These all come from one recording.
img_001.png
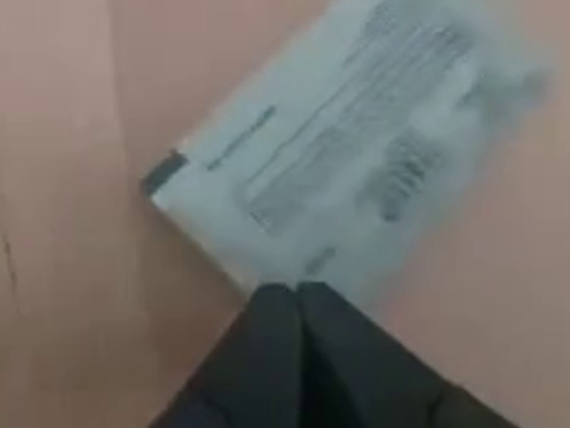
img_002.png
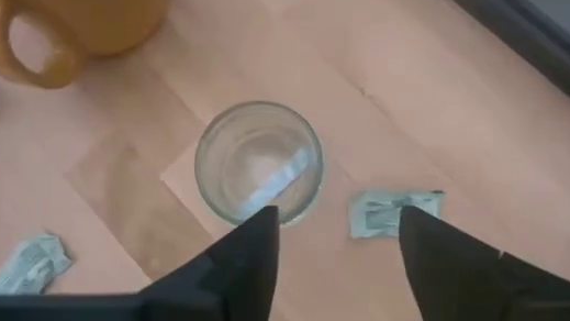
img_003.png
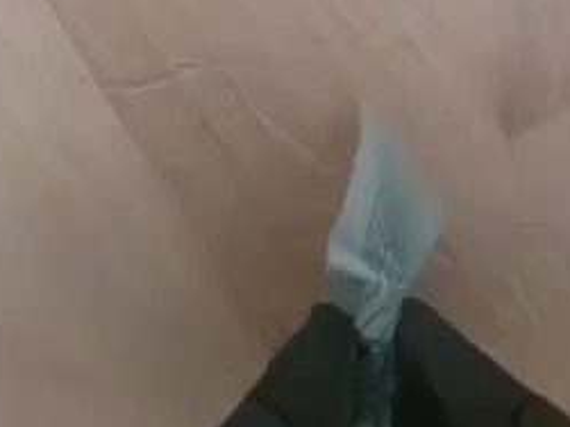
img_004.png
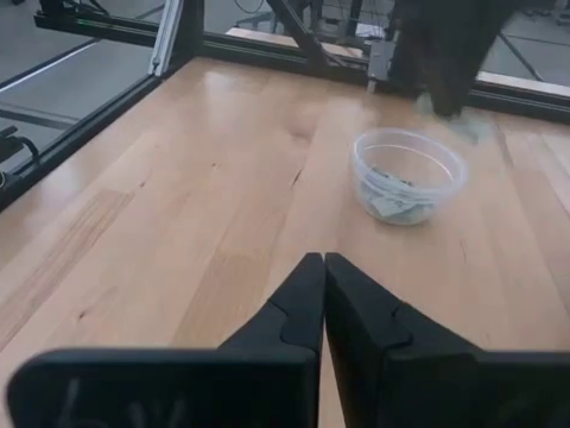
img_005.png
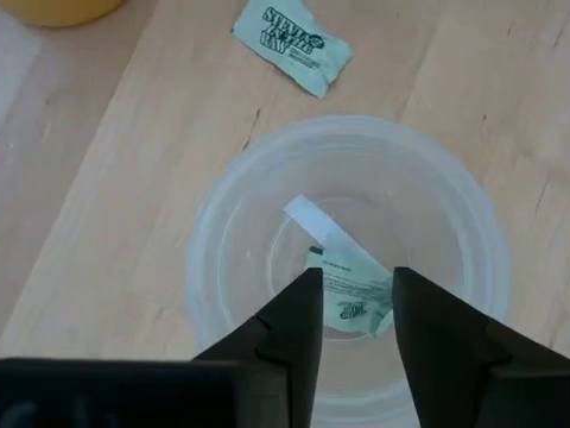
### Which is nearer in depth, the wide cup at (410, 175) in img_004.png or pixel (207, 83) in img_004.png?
The wide cup at (410, 175) in img_004.png.

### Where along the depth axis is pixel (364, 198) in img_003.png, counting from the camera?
Approximately 4.0 inches.

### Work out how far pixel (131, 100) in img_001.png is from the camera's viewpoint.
The camera is 4.5 inches from pixel (131, 100) in img_001.png.

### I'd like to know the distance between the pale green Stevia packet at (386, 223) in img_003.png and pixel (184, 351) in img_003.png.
Looks like 1.3 inches.

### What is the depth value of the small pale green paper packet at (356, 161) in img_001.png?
It's 4.7 inches away.

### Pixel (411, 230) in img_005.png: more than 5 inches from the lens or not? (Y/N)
Y.

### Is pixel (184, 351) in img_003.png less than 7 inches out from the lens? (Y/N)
Y.

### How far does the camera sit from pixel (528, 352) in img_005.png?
The depth is 2.3 inches.

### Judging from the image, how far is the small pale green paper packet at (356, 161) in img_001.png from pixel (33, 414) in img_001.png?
2.3 inches or so.

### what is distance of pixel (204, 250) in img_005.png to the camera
Somewhere near 5.3 inches.

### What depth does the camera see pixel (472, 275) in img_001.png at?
About 4.9 inches.

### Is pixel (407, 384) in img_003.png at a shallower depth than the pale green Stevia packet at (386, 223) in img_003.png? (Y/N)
Y.

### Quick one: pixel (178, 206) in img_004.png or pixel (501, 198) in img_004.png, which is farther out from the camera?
My answer is pixel (501, 198) in img_004.png.

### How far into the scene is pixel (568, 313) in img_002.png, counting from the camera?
I'd estimate 1.7 inches.

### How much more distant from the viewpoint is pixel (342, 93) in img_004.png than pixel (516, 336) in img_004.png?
12.3 inches more distance.

